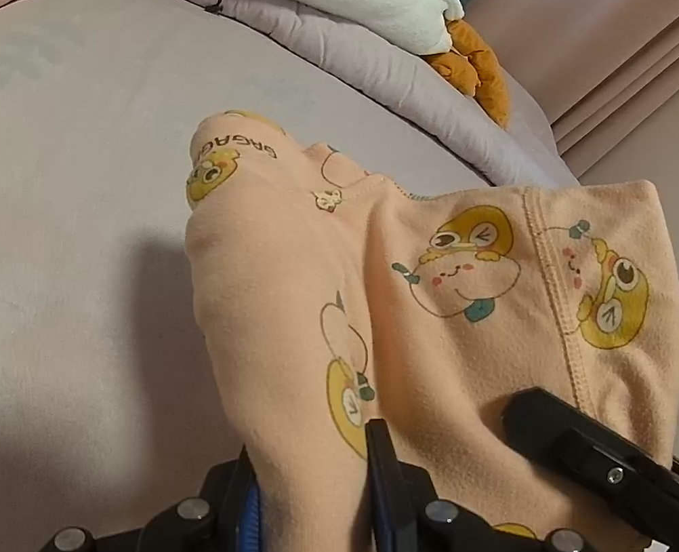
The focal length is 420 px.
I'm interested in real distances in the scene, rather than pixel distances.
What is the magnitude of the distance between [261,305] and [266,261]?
0.042 feet

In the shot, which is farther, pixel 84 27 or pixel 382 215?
pixel 84 27

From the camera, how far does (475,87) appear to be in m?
0.598

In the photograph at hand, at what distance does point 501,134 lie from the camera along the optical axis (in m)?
0.501

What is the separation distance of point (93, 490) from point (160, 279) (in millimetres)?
97

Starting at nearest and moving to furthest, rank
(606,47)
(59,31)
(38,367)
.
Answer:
(38,367) < (59,31) < (606,47)

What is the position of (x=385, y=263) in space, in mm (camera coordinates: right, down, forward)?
(18, -5, 159)

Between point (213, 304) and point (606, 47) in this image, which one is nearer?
point (213, 304)

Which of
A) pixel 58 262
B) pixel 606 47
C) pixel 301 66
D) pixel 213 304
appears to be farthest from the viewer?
pixel 606 47

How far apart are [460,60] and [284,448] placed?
64.0cm

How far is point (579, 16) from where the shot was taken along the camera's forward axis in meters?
0.987

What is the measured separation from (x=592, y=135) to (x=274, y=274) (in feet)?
5.304

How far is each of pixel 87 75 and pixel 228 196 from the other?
0.692 feet

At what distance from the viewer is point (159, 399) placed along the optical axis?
0.147 meters

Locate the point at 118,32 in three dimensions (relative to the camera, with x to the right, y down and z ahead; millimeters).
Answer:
(-180, -212, 273)

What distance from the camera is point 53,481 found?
105 millimetres

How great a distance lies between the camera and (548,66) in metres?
1.151

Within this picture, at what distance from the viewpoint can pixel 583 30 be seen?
1.027 meters

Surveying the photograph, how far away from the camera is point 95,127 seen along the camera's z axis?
0.204 meters

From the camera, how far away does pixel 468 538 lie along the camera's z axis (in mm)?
65

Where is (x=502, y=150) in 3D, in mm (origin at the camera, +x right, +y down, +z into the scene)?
(206, -163, 491)

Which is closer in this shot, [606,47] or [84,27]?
[84,27]

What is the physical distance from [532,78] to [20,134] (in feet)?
4.715
